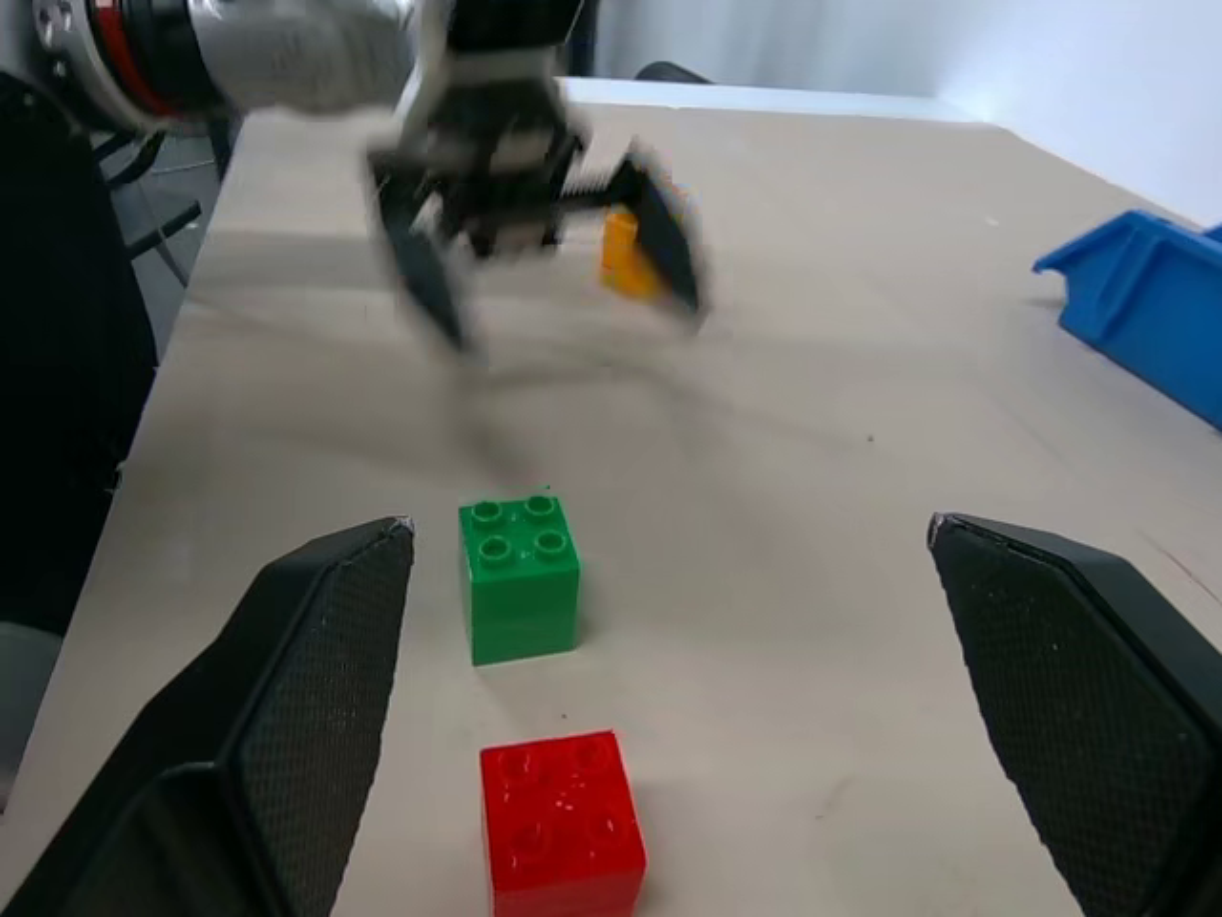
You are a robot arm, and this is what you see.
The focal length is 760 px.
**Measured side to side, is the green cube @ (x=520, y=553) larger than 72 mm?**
no

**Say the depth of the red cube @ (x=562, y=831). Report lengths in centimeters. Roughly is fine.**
15 cm

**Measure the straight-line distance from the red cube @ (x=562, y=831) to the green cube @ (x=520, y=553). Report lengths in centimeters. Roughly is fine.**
8 cm

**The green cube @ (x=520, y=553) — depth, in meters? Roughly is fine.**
0.21 m

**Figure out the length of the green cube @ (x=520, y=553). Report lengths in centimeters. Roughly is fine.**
5 cm

